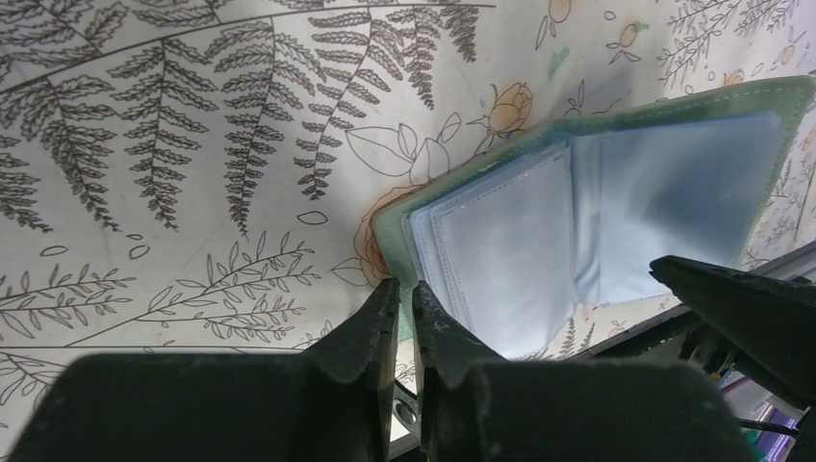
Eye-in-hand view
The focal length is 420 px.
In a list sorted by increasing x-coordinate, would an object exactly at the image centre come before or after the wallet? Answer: before
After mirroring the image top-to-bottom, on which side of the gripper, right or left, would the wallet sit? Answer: right
